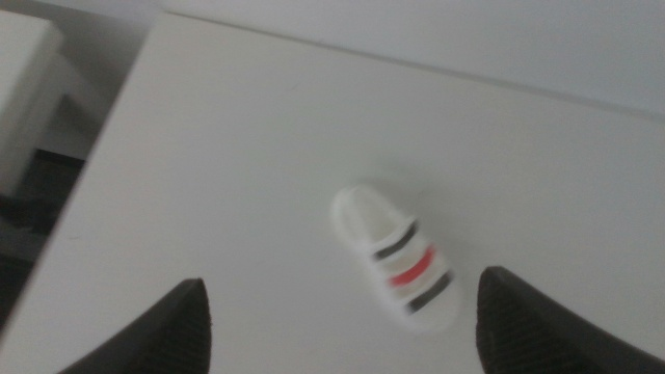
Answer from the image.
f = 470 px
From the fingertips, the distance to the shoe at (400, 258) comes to 22 centimetres.
